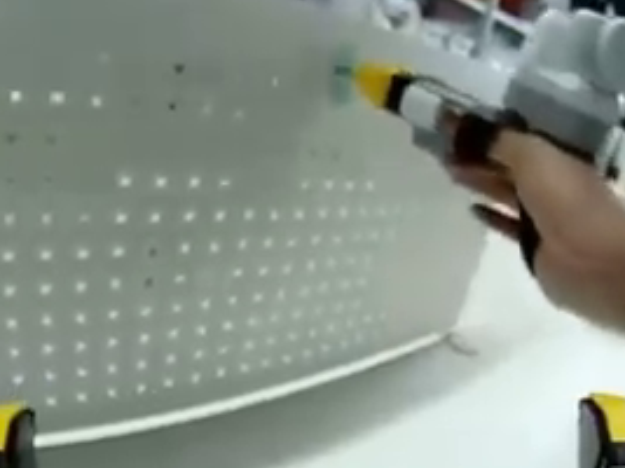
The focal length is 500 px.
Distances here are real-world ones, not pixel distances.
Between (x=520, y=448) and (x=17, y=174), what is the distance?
0.532m

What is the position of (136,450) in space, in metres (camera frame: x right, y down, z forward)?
(-0.147, 0.188, 0.378)

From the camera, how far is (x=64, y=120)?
0.265 m

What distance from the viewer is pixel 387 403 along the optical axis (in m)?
0.524

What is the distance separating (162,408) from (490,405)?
373mm

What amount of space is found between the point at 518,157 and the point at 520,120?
0.069ft

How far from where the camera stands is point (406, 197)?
0.503m

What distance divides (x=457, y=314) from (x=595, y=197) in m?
0.505

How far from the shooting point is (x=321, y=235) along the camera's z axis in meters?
0.445

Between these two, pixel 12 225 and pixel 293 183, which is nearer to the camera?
pixel 12 225

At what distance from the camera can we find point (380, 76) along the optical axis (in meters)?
0.312

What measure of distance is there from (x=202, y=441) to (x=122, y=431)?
0.071m

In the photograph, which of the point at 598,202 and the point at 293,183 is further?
the point at 293,183

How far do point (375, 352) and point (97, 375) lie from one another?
0.338 m

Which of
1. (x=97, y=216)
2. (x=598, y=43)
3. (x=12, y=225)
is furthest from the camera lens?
(x=97, y=216)

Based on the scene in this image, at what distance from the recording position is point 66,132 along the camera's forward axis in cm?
26.9

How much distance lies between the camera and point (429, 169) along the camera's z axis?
50.8 centimetres

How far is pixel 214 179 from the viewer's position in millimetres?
351

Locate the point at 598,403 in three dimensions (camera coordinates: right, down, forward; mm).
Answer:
(72, 45, 106)

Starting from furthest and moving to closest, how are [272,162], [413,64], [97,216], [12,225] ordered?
[413,64] > [272,162] > [97,216] > [12,225]

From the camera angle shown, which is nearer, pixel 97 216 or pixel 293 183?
pixel 97 216

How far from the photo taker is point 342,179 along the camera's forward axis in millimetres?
433

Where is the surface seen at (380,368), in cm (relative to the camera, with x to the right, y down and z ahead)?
(8.2, 16.5, 58.9)
